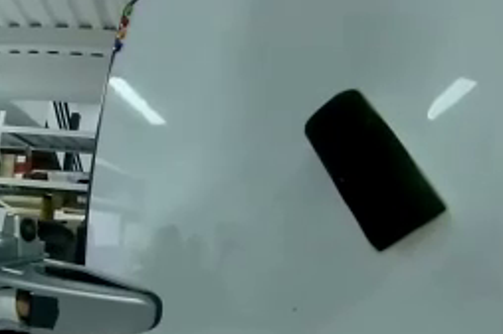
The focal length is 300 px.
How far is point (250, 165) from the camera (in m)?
0.308
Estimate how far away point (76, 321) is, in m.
0.156
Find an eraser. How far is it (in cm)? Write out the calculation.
Location: (371, 170)
Endpoints: (338, 189), (403, 145)
Size in the image = sqrt((403 - 338)^2 + (189 - 145)^2) = 78 px
True size ≈ 6.2 cm
Distance from the camera = focal length * true size / size in the image = 300 * 6.2 / 78 = 23.8 cm
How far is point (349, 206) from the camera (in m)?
0.235
